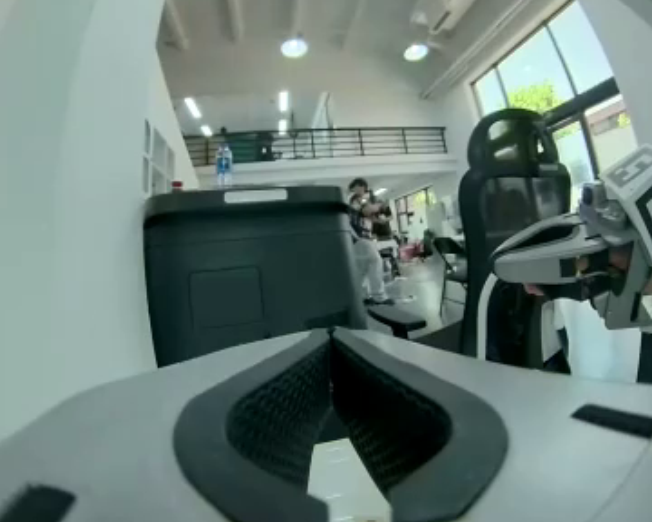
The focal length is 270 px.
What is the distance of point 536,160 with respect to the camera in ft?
1.851

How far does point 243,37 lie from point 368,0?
2.829 metres

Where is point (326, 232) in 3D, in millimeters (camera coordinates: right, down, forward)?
(2, -67, 660)

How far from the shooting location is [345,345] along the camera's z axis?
0.106 metres

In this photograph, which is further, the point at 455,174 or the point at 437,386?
the point at 455,174

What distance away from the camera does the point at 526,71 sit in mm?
3891

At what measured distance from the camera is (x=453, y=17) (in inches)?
150.65

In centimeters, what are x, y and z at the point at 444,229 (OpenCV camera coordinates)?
(257.0, -61.6, 567.7)

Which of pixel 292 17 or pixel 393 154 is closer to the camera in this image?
pixel 292 17

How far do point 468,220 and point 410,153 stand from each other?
621.3 centimetres

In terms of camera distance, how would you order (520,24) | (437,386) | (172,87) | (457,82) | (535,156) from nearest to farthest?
(437,386) → (535,156) → (520,24) → (172,87) → (457,82)

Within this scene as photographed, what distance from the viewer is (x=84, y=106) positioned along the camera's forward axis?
0.819 feet

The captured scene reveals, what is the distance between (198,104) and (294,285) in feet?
20.016

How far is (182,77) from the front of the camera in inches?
178.23

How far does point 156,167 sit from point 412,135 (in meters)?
5.906

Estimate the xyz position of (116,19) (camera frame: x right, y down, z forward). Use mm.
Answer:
(-346, -370, 261)

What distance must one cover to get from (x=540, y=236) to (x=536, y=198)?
18.97 inches

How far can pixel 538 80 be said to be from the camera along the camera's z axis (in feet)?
12.266

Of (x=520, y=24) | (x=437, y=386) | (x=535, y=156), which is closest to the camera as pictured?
(x=437, y=386)

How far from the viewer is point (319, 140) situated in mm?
5681

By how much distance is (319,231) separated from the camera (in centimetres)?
65.2

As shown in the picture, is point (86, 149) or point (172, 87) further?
point (172, 87)

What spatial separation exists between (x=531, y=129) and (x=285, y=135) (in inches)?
224.80
